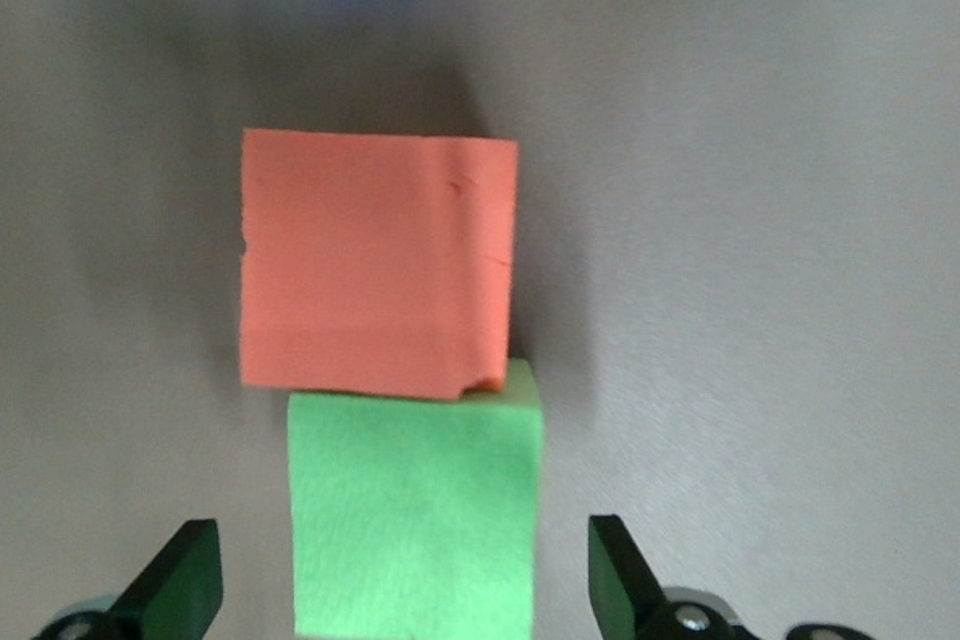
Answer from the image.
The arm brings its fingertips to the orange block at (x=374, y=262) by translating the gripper 6 mm left, 70 mm up and 16 mm back.
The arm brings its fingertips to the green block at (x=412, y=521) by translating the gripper 3 mm right, 9 mm up and 15 mm back.
